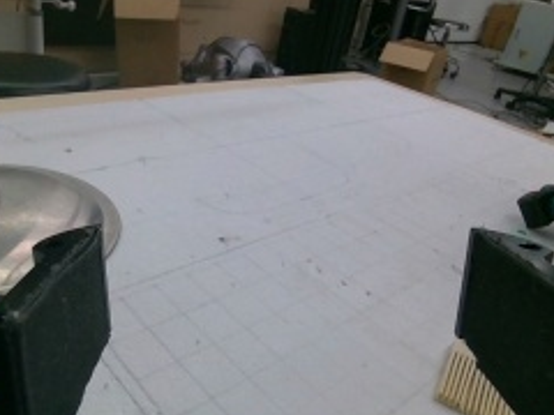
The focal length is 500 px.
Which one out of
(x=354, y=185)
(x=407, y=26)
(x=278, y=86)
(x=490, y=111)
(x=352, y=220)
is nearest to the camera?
(x=352, y=220)

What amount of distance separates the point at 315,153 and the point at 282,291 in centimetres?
21.3

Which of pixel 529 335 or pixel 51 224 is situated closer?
pixel 529 335

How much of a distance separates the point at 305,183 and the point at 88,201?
0.549 ft

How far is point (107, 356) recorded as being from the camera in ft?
0.666

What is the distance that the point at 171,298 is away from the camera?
9.58 inches

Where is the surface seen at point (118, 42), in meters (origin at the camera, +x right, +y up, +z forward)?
(-0.713, 0.741, 2.235)

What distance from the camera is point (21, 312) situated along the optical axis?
0.208 ft

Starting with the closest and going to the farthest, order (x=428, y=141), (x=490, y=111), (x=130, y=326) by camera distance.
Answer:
1. (x=130, y=326)
2. (x=428, y=141)
3. (x=490, y=111)

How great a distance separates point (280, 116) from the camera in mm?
532

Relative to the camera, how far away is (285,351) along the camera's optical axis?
0.745ft

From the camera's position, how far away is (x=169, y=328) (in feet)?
0.738

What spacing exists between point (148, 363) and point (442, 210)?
0.883 ft

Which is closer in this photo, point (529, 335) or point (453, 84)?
point (529, 335)

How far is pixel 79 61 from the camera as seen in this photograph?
103.41 inches

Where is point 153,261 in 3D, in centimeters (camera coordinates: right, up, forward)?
(-6.7, -3.0, 26.7)

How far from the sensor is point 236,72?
261.9 centimetres

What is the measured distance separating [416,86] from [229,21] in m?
1.170

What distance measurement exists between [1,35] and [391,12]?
2715mm

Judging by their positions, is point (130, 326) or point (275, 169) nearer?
point (130, 326)

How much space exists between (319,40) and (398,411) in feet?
4.988

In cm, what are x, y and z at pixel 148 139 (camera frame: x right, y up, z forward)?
(-10.8, 5.7, 41.6)

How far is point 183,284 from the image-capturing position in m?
0.255
